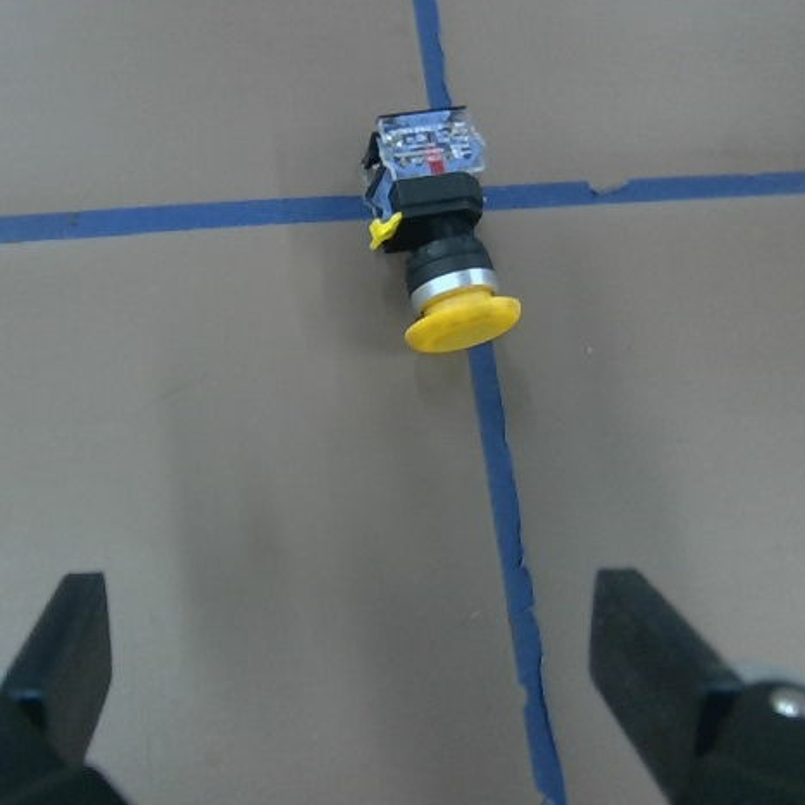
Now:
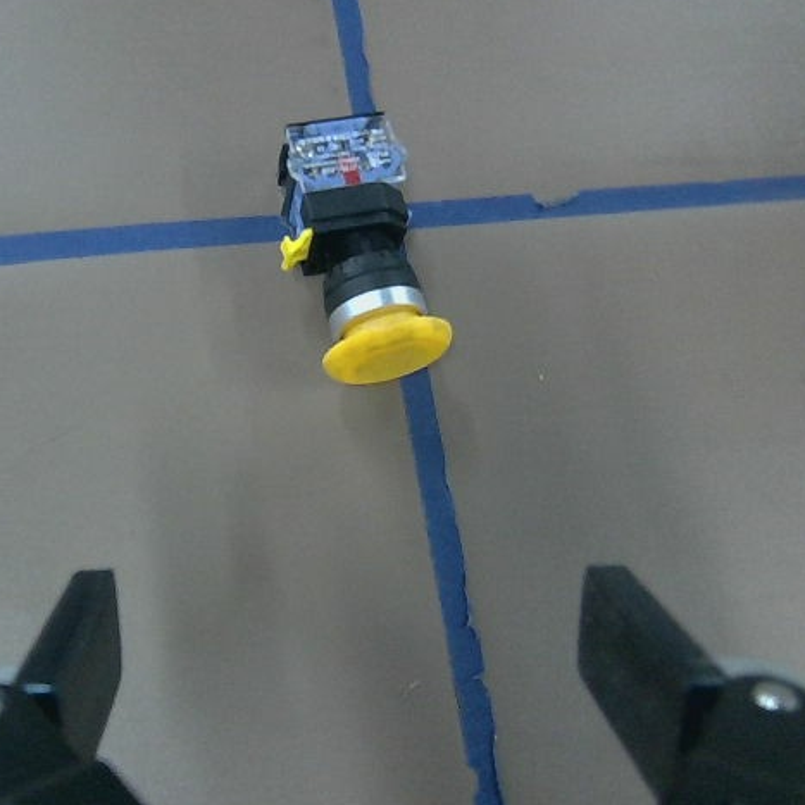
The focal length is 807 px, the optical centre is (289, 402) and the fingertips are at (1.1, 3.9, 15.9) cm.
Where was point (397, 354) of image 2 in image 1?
[472, 328]
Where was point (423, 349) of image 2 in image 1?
[495, 324]
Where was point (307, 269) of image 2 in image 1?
[389, 247]
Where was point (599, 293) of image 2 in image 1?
[643, 275]
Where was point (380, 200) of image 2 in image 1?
[461, 189]
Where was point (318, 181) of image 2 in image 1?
[407, 170]
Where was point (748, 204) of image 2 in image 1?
[779, 195]
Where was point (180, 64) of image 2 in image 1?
[272, 50]
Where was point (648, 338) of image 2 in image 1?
[685, 317]
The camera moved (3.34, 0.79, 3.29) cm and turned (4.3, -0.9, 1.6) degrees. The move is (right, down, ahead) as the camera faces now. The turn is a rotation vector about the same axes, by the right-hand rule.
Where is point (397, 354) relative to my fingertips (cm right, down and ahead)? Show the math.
In image 1: (472, 328)
Lens distortion: small
With the camera's turn undone = (472, 328) rotated by (-4.3, 0.9, -1.6) degrees = (483, 383)
Shift in x = 483 - 397 = 86 px
Pixels from centre = 483 - 289 = 194 px
Depth = (focal length · move right - pixels from centre · move ahead) / shift = (807 · 3.34 - 194 · 3.29) / 86 = (2695.38 - 638.26) / 86 = 2057.12 / 86 = 23.9 cm
Right of the camera = (x - centre x) · depth / focal length = (397 - 289) · 23.9 / 807 = 3.2 cm
Down from the camera = (y - centre y) · depth / focal length = (354 - 402) · 23.9 / 807 = -1.4 cm
From the fingertips = (right, down, depth) - fingertips = (3.2, -1.4, 23.9) - (1.1, 3.9, 15.9) = (2.1, -5.3, 8.0) cm
Between the fingers? no
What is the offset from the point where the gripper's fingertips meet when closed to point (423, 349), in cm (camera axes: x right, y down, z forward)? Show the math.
In image 1: (495, 324)
Lens distortion: small
With the camera's turn undone = (495, 324) rotated by (-4.3, 0.9, -1.6) degrees = (506, 379)
Shift in x = 506 - 423 = 83 px
Pixels from centre = 506 - 289 = 217 px
Depth = (focal length · move right - pixels from centre · move ahead) / shift = (807 · 3.34 - 217 · 3.29) / 83 = (2695.38 - 713.93) / 83 = 1981.45 / 83 = 23.9 cm
Right of the camera = (x - centre x) · depth / focal length = (423 - 289) · 23.9 / 807 = 4.0 cm
Down from the camera = (y - centre y) · depth / focal length = (349 - 402) · 23.9 / 807 = -1.6 cm
From the fingertips = (right, down, depth) - fingertips = (4.0, -1.6, 23.9) - (1.1, 3.9, 15.9) = (2.9, -5.5, 8.0) cm
Between the fingers? no
